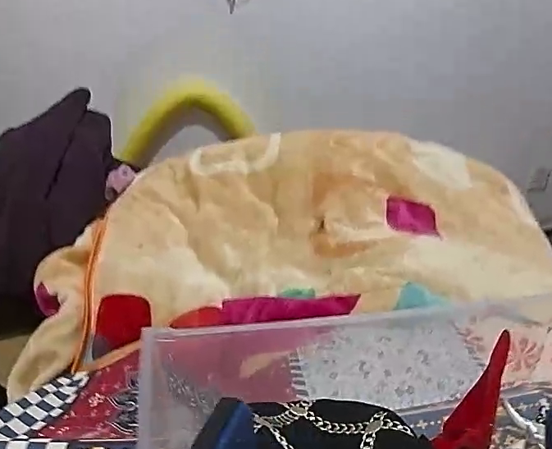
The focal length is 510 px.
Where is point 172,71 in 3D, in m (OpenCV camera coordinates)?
(-0.327, -0.459, 1.462)

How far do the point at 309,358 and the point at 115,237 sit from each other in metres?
0.512

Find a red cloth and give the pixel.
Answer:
(476, 411)

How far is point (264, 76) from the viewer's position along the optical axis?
1.502 metres

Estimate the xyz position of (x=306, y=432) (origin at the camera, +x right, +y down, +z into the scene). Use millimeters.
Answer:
(11, 96, 220)

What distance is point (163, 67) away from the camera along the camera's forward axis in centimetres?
145.3

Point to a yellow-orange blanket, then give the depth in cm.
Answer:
(303, 214), 75.7 cm

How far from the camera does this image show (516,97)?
1597 mm

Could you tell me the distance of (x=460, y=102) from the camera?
62.77 inches

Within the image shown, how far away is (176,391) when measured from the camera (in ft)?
0.873

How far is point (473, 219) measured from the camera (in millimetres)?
777

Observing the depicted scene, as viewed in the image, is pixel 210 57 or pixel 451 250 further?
pixel 210 57

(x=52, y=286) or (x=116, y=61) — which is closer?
(x=52, y=286)

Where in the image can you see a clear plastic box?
(205, 350)

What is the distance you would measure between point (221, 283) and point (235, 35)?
99.5cm

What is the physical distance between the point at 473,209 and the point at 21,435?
0.729 m

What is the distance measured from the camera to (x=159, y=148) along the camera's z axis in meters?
1.552

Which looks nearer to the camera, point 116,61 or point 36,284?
point 36,284

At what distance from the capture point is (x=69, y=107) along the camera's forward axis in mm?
909

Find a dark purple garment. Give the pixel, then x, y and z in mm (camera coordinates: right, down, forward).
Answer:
(33, 206), at (-390, -36, 736)

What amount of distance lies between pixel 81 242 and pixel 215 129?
0.902 metres
